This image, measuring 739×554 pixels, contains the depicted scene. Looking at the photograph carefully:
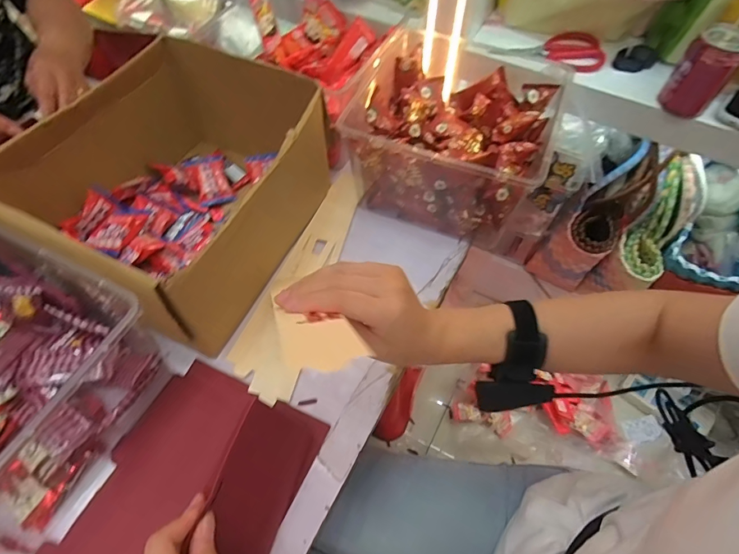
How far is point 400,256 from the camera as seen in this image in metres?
0.65

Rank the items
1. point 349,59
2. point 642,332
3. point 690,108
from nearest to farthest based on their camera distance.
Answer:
point 642,332 < point 690,108 < point 349,59

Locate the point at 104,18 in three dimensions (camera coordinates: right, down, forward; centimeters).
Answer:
(-67.7, -66.2, 112.9)

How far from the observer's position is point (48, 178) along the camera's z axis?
2.217 feet

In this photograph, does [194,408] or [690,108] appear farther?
[690,108]

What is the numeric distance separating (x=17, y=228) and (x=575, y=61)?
2.386 feet

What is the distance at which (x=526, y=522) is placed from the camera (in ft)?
1.37

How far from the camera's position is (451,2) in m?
0.65

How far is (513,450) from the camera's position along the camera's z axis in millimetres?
887

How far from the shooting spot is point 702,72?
52.5cm

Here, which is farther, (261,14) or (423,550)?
(261,14)

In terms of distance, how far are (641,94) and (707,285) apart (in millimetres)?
355

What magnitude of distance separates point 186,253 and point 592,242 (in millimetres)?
667

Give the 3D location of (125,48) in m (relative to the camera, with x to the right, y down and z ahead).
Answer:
(-0.621, -0.581, 1.119)

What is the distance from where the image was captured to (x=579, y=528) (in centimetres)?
39.0

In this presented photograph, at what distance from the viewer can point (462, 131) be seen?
61.8cm

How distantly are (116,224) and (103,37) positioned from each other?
0.87 meters

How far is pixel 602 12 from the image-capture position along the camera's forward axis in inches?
23.94

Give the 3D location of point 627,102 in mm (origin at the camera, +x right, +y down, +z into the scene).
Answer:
(364, -245, 597)

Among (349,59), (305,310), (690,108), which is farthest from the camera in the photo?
(349,59)

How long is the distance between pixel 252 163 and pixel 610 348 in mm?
539

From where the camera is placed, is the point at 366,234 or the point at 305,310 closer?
the point at 305,310

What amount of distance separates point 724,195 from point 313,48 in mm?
756
